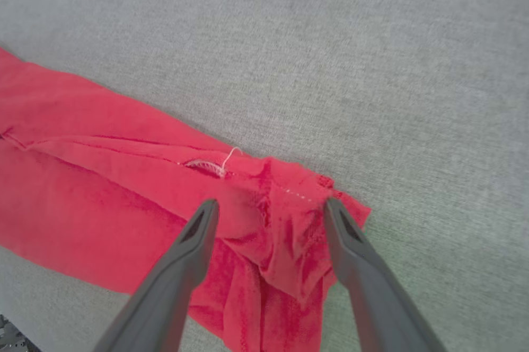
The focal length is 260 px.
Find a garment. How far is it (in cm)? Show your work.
Pixel: (70, 172)
Edges: (91, 282), (161, 112)
Apparent size = √((161 − 91)² + (282 − 112)²) = 184 px
Physical size ≈ 11.8 cm
Distance = focal length × physical size / apparent size = 260 × 11.8 / 184 = 16.7 cm
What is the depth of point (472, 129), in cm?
14.4
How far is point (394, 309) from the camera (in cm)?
6.2
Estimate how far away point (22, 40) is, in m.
0.271
